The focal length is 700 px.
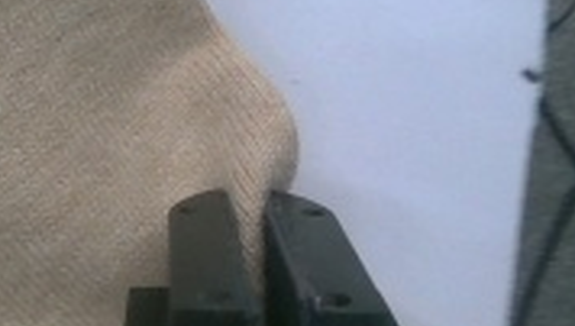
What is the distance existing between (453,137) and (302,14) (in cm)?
3.7

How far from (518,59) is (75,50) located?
8.5 centimetres

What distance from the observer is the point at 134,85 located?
115mm

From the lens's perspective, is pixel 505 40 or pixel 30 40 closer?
pixel 30 40

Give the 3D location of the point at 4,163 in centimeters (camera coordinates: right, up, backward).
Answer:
(-4.1, 0.0, -9.8)

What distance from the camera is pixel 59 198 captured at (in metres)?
0.101

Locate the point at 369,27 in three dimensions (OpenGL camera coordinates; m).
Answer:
(0.015, 0.026, -0.142)

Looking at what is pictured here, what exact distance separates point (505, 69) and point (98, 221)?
0.086m

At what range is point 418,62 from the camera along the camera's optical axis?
0.142m

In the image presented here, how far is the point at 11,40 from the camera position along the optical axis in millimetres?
106

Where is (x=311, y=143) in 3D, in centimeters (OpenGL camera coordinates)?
(0.4, 0.3, -13.1)

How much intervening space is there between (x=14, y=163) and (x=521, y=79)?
0.097m

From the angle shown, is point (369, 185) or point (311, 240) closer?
point (311, 240)

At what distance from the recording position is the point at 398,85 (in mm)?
139

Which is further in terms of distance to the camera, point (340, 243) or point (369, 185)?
point (369, 185)

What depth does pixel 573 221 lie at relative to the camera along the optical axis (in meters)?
0.836

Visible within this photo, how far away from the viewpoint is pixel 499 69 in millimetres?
144

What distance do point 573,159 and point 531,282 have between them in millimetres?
166

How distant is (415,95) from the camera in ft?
0.456

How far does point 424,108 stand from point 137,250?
2.50 inches

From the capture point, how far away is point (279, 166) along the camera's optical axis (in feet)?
0.367
